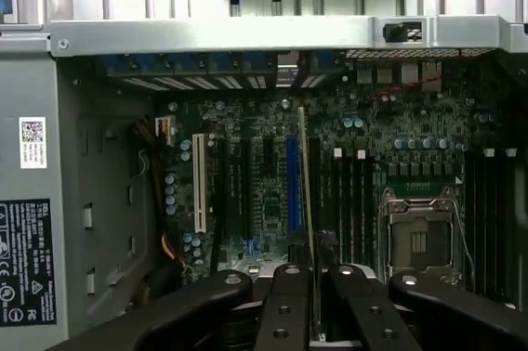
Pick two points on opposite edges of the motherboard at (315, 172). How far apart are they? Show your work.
True span ≈ 27.4 cm
Opposite edges: (166, 173), (465, 171)
Span in pixels = √((465 − 166)² + (173 − 171)²) = 299 px
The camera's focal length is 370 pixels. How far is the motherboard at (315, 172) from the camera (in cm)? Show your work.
Distance = focal length × true span / span in pixels = 370 × 27.4 / 299 = 33.9 cm
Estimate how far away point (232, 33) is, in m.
0.179
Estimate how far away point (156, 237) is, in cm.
32.4
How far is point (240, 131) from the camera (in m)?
0.331
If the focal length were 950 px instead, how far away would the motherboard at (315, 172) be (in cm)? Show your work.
Distance = focal length × true span / span in pixels = 950 × 27.4 / 299 = 87.1 cm
